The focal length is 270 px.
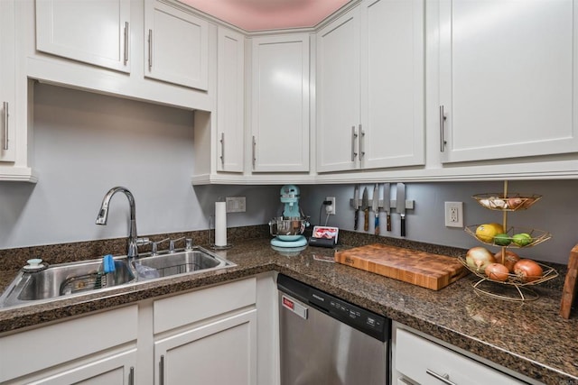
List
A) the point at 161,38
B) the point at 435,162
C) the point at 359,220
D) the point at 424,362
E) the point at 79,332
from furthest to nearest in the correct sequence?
the point at 359,220 > the point at 161,38 > the point at 435,162 > the point at 79,332 > the point at 424,362

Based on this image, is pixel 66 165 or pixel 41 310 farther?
pixel 66 165

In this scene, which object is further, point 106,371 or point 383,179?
point 383,179

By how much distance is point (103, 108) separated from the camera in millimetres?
1452

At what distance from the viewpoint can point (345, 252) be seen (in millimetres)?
1312

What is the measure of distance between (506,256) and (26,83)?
1.94 meters

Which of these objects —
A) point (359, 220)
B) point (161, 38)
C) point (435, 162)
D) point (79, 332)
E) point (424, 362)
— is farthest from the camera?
point (359, 220)

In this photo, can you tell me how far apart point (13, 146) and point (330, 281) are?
133 centimetres

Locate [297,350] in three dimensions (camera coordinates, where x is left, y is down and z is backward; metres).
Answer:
(-0.04, 0.72, -1.24)

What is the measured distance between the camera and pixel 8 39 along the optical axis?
3.37 feet

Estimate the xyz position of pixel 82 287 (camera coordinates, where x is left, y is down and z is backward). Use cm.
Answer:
(99, 45, -130)

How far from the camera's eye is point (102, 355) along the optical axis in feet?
3.14

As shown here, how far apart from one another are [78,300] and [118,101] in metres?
1.08

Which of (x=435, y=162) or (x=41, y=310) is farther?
(x=435, y=162)

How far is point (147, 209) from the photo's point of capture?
1.60 m

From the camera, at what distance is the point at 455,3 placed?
3.28ft

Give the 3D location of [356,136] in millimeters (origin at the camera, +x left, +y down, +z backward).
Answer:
(-342, -285, -1380)

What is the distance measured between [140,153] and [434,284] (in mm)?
1607

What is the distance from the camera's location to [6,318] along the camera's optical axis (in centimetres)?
78

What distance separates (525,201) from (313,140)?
1030 millimetres

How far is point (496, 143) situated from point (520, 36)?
333 millimetres

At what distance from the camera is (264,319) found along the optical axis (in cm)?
136

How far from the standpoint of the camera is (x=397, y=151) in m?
1.21
